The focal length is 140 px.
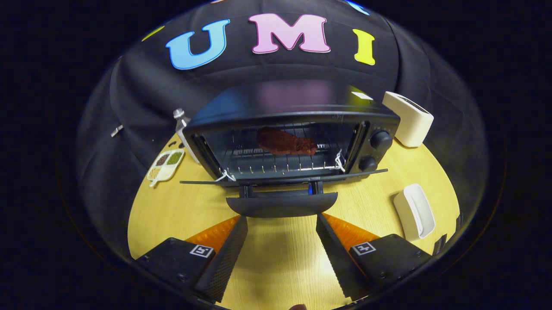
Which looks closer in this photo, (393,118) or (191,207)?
(393,118)

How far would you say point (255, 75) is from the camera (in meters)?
0.529

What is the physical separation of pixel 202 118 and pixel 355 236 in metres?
0.231

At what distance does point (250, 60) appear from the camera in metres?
0.464

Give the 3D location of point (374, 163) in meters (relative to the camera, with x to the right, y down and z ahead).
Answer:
(0.162, 0.006, 0.203)

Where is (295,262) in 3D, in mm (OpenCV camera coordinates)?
(26, 198, 177)

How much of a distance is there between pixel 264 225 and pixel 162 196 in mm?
340

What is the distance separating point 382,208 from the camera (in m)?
0.220

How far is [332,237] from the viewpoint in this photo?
0.296 ft

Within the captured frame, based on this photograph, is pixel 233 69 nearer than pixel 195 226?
No

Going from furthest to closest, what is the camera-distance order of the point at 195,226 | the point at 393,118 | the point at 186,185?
the point at 186,185, the point at 195,226, the point at 393,118

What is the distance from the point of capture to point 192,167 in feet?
1.211

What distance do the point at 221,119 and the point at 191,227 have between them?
0.881 feet

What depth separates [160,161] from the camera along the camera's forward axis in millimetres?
394

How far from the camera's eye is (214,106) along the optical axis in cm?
19.8

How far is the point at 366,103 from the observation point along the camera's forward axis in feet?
0.568

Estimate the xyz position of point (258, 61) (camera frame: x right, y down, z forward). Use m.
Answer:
(-0.098, -0.511, 0.473)

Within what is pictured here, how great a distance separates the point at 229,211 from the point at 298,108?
250 millimetres

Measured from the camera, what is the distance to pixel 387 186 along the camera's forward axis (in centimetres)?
25.5

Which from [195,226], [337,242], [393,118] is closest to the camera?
[337,242]

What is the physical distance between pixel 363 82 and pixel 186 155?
3.077 ft

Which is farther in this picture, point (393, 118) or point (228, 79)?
point (228, 79)

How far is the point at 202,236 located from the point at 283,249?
0.166m
